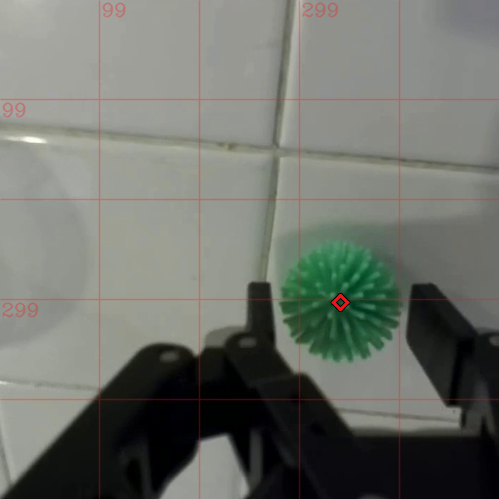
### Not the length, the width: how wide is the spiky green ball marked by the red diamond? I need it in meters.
About 0.040 meters

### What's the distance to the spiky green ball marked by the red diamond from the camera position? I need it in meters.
About 0.162 meters

